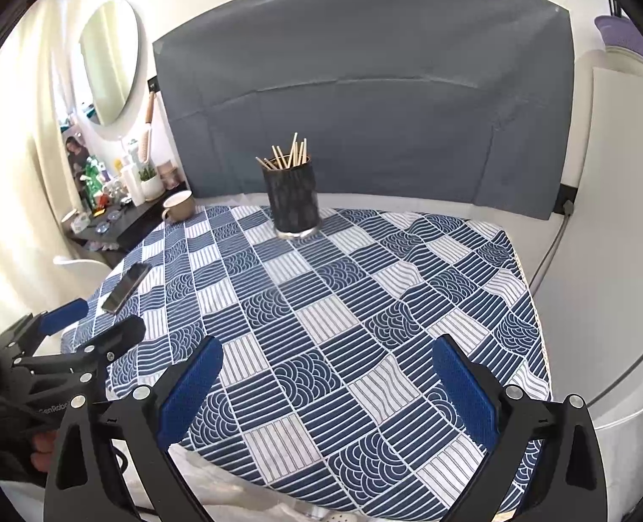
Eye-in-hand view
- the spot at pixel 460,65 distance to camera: 15.1 in
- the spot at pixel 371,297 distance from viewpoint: 16.4 in
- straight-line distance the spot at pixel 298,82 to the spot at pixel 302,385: 24.7 in
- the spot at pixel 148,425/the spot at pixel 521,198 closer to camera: The spot at pixel 148,425
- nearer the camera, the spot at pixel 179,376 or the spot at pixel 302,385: The spot at pixel 179,376
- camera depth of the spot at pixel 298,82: 20.5 in
